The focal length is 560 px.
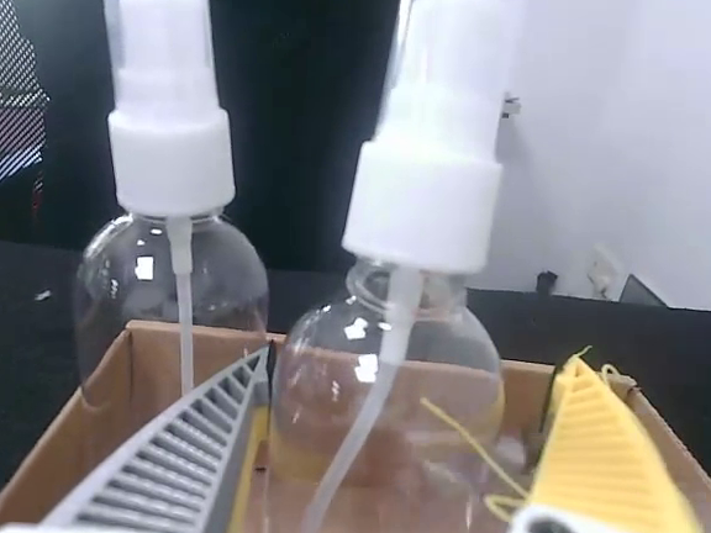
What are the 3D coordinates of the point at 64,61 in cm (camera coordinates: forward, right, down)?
(40.7, -21.5, -15.2)

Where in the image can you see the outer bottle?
(172,279)

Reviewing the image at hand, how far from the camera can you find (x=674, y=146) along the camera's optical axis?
40.08 inches

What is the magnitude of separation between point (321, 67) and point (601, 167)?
3.268 ft

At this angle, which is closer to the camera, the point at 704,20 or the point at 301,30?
the point at 301,30

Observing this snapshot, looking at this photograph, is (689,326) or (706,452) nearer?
(706,452)

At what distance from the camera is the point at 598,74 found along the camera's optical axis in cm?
120.6

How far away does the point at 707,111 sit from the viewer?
36.72 inches

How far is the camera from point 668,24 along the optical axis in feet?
3.282

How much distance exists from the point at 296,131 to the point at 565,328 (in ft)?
0.791

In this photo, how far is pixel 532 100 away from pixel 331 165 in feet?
3.616

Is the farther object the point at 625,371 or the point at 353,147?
the point at 353,147

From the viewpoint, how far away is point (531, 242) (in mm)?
1476

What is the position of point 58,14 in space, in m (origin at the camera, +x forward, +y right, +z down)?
(0.387, -0.209, -0.178)

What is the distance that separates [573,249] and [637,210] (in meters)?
0.237

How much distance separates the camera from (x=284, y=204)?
46.5 cm

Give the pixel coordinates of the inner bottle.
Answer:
(388, 395)

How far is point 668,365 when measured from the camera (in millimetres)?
316

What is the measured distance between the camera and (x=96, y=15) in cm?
38.6
